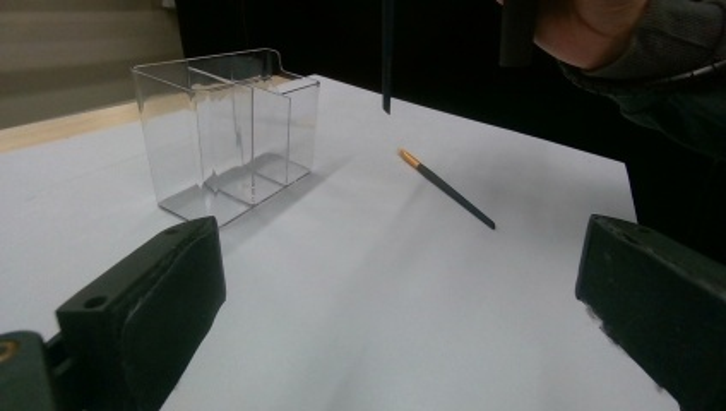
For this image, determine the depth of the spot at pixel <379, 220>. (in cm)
Depth: 30.4 centimetres.

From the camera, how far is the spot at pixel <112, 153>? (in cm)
About 33.1 centimetres from the camera.

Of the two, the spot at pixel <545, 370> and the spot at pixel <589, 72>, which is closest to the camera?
Pretty sure it's the spot at pixel <545, 370>.

